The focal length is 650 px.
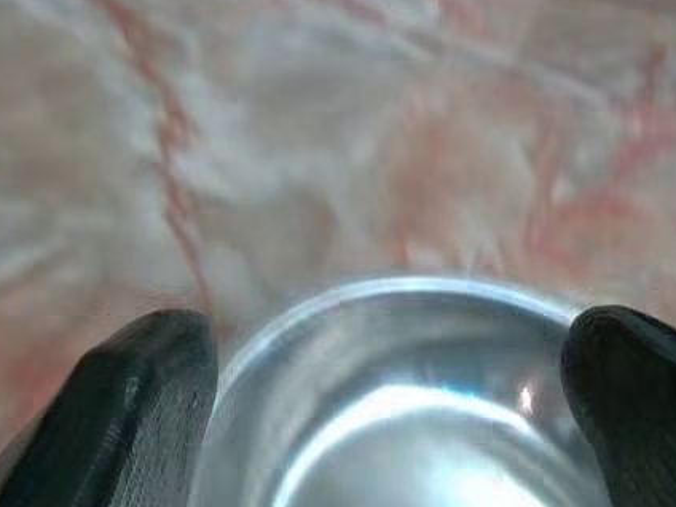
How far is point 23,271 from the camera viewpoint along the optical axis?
0.25m

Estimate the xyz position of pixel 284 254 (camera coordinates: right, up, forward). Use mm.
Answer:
(-23, -1, 281)

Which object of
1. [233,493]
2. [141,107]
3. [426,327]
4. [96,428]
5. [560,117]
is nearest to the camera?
[96,428]

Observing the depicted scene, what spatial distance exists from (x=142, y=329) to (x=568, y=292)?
25.3 centimetres

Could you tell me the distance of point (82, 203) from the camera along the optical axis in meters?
0.28

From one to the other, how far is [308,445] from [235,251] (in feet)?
0.35

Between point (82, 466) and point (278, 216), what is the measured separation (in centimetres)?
24.3

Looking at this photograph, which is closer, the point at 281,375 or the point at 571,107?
the point at 281,375

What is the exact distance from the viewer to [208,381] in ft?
0.33

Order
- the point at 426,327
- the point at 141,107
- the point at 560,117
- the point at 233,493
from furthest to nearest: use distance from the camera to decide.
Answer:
the point at 560,117, the point at 141,107, the point at 426,327, the point at 233,493

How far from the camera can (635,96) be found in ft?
1.62

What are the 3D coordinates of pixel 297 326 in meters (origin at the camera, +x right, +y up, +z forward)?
(-0.012, -0.022, 0.192)

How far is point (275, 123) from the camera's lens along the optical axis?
35.7 cm

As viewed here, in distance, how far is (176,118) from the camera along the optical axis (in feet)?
1.12

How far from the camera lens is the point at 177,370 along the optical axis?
81 millimetres

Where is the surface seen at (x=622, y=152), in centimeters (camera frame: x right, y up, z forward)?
(18.4, 6.5, 42.2)

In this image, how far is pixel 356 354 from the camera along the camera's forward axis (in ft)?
0.69

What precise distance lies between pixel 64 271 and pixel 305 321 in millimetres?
111

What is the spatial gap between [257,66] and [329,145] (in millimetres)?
85

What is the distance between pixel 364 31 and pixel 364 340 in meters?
0.32

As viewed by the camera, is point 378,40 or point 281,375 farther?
point 378,40

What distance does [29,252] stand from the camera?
0.25m
